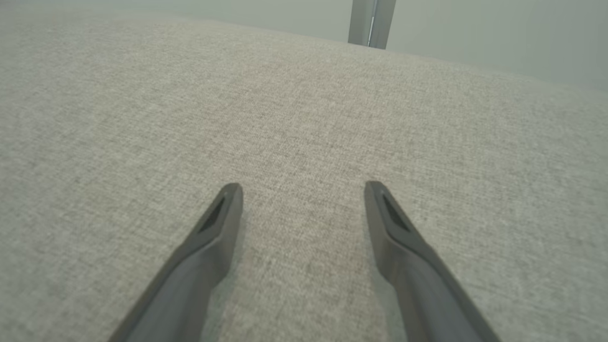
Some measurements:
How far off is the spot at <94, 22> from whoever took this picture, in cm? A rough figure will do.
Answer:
27 cm or so.
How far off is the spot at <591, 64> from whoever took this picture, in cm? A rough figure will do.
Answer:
47 cm or so.
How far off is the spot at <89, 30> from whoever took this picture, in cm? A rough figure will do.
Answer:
25 cm or so.
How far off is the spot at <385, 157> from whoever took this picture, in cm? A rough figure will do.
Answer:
14 cm or so.
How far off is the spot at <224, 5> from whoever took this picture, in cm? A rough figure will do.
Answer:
61 cm or so.
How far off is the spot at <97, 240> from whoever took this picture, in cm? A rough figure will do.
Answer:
10 cm or so.
